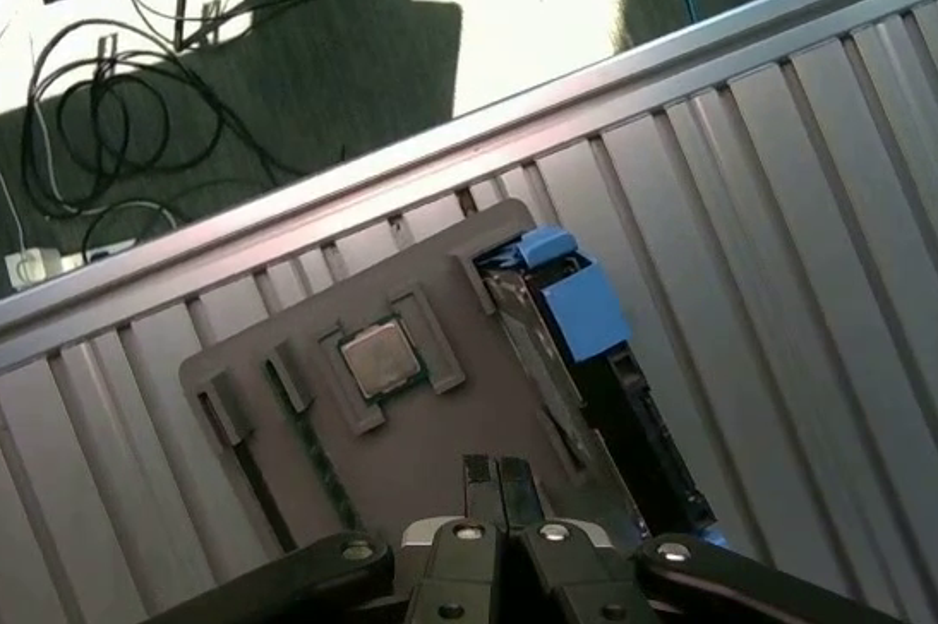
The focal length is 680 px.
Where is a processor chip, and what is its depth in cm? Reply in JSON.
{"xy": [379, 357], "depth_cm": 35.1}
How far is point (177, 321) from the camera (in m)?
0.37
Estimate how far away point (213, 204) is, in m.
1.20
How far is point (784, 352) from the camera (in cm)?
37.9
